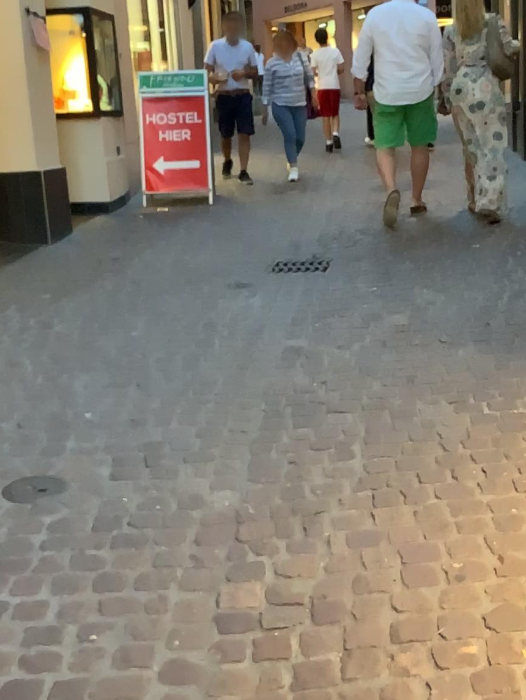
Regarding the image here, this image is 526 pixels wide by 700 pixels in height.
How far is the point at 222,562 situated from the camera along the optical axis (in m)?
2.63

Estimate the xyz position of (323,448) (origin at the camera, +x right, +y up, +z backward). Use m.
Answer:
(0.20, -0.33, -3.31)

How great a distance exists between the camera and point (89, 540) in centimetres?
279

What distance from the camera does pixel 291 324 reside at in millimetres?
4756

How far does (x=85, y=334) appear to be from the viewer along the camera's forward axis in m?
4.79

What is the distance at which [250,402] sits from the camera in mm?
3786

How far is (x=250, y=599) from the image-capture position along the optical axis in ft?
8.02

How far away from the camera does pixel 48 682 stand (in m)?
2.17

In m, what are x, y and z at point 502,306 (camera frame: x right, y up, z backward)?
(1.15, 0.21, -4.70)

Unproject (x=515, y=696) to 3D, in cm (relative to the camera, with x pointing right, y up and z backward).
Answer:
(50, -68, -198)

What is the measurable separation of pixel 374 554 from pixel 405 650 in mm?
438

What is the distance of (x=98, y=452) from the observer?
3386mm

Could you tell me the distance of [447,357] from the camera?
4078 mm
